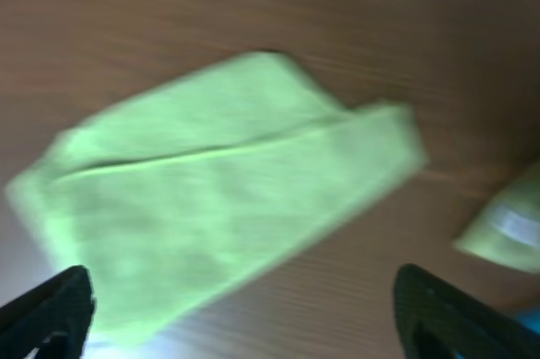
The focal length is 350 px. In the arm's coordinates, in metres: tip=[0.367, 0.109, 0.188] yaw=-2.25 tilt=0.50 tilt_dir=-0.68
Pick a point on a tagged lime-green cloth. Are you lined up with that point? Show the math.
Tagged lime-green cloth: at (205, 177)
Where the gripper would land: (238, 221)
Error right in the image ≈ -0.027 m
Error up in the image ≈ 0.037 m
Image right, in the arm's axes = (cos(yaw), sin(yaw)) = (cos(-2.25), sin(-2.25)) = (-0.628, -0.778)
Image up, in the arm's axes = (-sin(yaw), cos(yaw)) = (0.778, -0.628)
Move = error right · image right + error up · image up = -0.027 · (-0.628, -0.778) + 0.037 · (0.778, -0.628) = (0.046, -0.002) m
Target = tip + move = (0.367, 0.109) + (0.046, -0.002) = (0.413, 0.107) m
Length of the move = √(0.046² + (-0.002)²) = 0.046 m
Lined up (within 0.02 m)? 0.046 ≥ 0.02, so no
